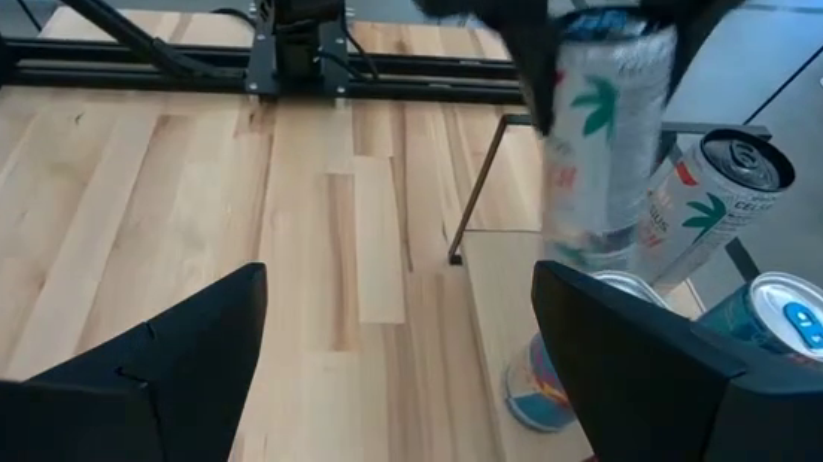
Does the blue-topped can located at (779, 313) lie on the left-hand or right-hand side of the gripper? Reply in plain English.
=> My answer: right.
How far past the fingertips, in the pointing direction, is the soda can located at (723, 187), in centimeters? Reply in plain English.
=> Looks like 17.8 cm.
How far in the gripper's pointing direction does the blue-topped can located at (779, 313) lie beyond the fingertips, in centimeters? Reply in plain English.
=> Estimated 12.2 cm.
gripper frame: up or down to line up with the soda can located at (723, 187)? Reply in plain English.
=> Go down.
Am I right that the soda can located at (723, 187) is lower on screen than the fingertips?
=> No.
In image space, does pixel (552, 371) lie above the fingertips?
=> No.
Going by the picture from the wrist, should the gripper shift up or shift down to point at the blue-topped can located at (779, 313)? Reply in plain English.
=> I'd say down.
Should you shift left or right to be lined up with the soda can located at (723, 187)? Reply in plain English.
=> Hmm, right.
